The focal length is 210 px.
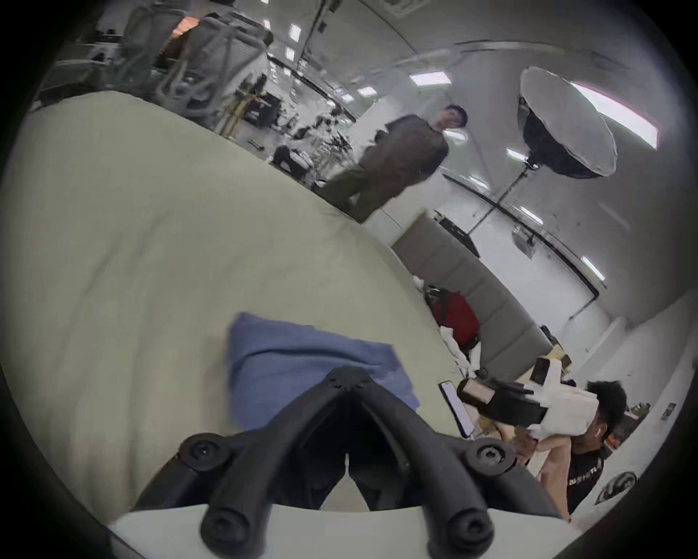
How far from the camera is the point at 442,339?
743 millimetres

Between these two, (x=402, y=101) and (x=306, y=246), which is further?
(x=402, y=101)

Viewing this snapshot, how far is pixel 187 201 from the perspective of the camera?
26.6 cm

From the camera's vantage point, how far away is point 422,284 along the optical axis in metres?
1.05

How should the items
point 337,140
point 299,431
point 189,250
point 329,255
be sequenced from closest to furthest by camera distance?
1. point 299,431
2. point 189,250
3. point 329,255
4. point 337,140

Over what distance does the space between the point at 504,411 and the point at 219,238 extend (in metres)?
0.48

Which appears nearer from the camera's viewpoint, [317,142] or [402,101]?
[317,142]

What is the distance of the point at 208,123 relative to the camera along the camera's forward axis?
2.744 ft

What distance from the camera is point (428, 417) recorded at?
1.057 feet

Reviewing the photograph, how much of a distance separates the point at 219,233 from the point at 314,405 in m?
0.31

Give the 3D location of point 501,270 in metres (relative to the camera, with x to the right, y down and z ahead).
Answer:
(4.388, -0.264, 4.942)

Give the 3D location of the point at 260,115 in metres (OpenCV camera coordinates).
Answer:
(-2.770, -5.112, 4.688)

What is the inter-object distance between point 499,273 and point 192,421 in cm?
658.7

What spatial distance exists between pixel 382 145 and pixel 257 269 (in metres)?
1.40

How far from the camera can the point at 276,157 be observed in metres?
3.06

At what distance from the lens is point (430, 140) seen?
3.799 feet

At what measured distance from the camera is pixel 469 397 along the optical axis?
224 millimetres

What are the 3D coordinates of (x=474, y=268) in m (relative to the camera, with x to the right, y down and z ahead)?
(0.651, -0.059, 0.952)

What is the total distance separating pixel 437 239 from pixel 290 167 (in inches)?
122.42

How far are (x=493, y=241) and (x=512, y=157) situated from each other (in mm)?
2911

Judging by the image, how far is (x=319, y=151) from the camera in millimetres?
3369

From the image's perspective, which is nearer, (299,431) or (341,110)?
(299,431)

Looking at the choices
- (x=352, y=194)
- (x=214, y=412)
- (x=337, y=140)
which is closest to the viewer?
(x=214, y=412)
